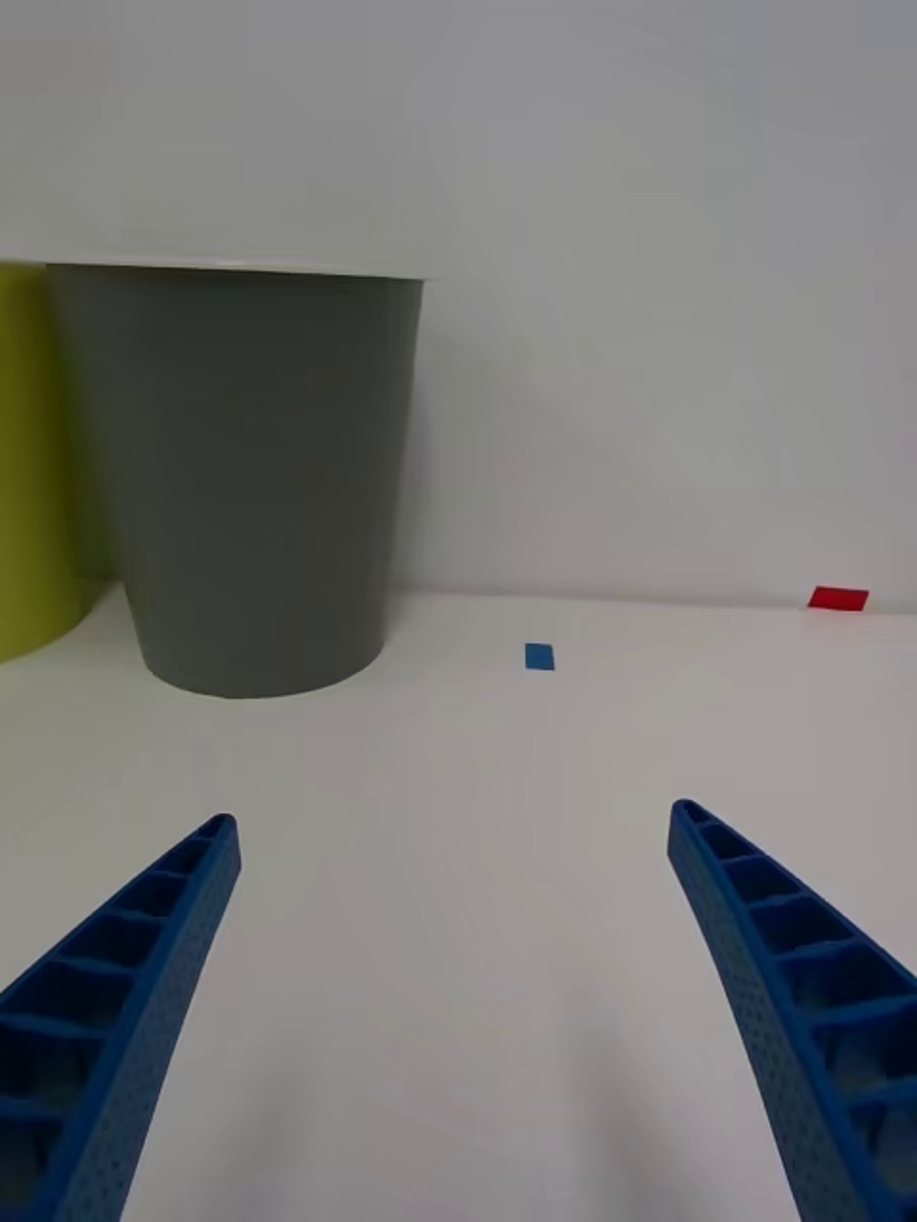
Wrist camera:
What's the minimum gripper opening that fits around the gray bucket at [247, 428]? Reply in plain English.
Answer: Probably around 15.9 cm.
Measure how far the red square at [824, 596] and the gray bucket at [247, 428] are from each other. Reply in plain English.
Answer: Somewhere around 46.8 cm.
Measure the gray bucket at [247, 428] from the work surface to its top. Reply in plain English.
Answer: It's 22.1 cm tall.
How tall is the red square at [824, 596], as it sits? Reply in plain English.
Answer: I'd say 1.6 cm.
